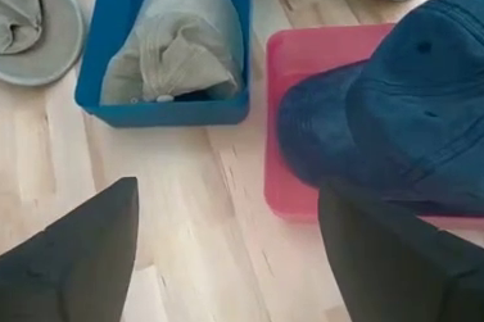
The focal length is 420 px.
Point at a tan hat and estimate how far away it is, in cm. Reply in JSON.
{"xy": [18, 36], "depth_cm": 58.2}
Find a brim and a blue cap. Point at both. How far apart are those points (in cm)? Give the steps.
Brim: pixel (32, 68), depth ≈ 55.0 cm
Blue cap: pixel (434, 113), depth ≈ 30.7 cm
Difference in the image plane ≈ 39.7 cm
Depth difference = 55.0 − 30.7 = 24.3 cm
Straight-line distance = √(difference in the image plane² + depth difference²) = √(39.7² + 24.3²) = 46.5 cm
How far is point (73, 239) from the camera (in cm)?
7.0
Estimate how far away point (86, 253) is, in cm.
6.6
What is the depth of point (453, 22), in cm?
31.7
